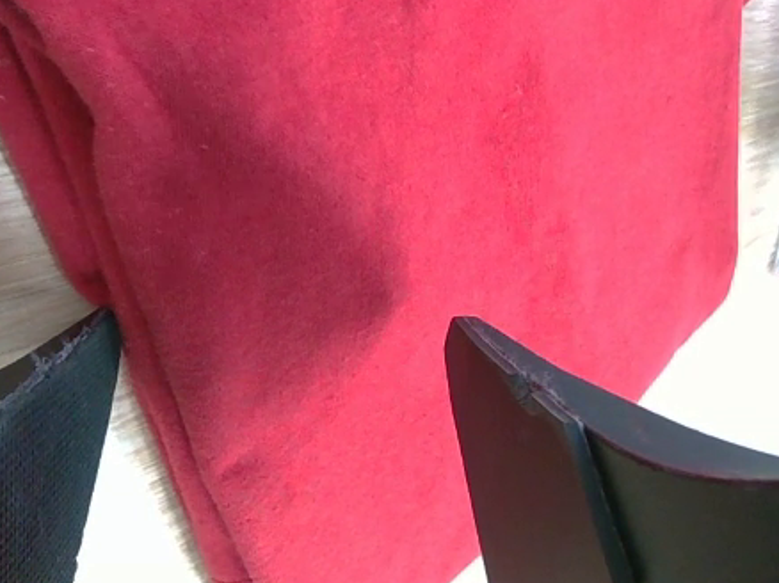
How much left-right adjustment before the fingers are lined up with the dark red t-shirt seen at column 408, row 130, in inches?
About 1.1 inches to the right, I think.
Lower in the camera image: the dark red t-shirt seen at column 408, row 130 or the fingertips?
In the camera image, the fingertips appear lower than the dark red t-shirt seen at column 408, row 130.
